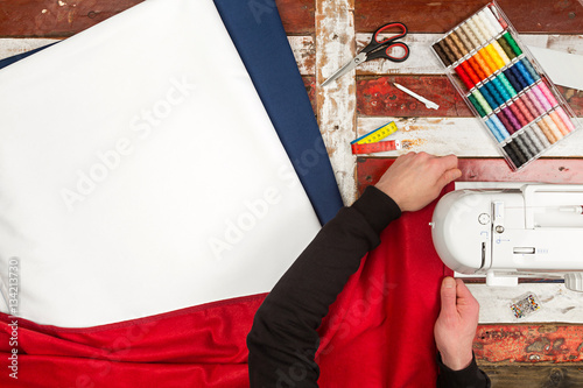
1. Between the scissors at pixel 376,50 and the measuring tape at pixel 374,142, who has larger size in reality?
Options: the measuring tape | the scissors
the scissors
2. What width must the gripper clear to close on the measuring tape at pixel 374,142?
Options: 0.048 metres | 0.022 metres | 0.227 metres | 0.104 metres
0.048 metres
3. how far away is the scissors at pixel 376,50 from the camera in this shot
Options: 1.136 metres | 0.719 metres | 1.796 metres
1.136 metres
